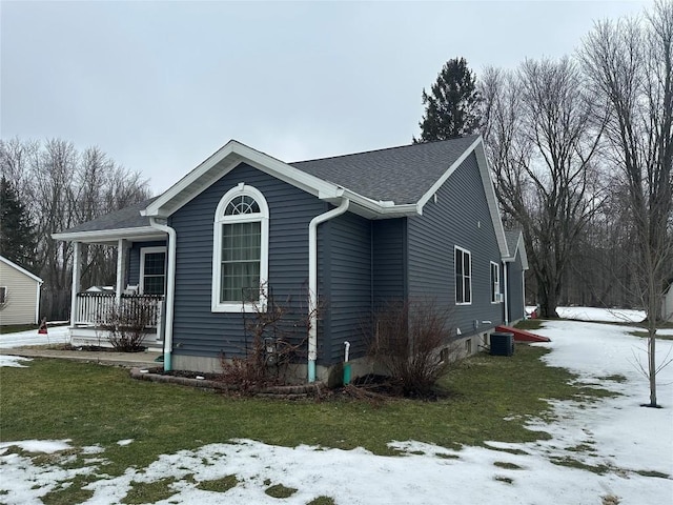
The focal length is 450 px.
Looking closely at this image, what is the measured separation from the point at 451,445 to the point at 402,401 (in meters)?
2.11

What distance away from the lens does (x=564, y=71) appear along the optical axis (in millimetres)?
27641

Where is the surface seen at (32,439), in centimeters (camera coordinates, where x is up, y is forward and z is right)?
(-198, 482, -323)

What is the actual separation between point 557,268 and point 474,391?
23352mm

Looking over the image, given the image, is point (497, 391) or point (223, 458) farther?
point (497, 391)

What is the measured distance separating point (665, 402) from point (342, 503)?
6416 millimetres

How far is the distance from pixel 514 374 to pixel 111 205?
32.6m

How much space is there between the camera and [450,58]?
3412 centimetres

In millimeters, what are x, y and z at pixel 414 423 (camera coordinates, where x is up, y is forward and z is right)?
(-2125, 5641, 974)

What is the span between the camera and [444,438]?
5.04 metres

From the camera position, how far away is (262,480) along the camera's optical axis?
3748 mm

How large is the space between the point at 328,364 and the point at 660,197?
17065mm

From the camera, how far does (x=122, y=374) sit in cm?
866

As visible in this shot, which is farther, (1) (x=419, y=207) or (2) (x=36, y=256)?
(2) (x=36, y=256)

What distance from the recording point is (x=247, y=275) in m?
7.96

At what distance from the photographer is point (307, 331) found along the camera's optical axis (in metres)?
7.25

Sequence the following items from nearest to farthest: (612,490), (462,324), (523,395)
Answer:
(612,490)
(523,395)
(462,324)

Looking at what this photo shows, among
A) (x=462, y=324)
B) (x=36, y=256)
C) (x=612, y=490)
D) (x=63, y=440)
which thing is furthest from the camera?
(x=36, y=256)

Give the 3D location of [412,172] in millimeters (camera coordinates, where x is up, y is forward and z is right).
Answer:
(1813, 10219, 1718)

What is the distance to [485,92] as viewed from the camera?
3262 centimetres

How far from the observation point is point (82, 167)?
3369cm

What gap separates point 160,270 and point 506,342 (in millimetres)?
9783

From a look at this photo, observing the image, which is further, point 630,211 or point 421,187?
point 630,211
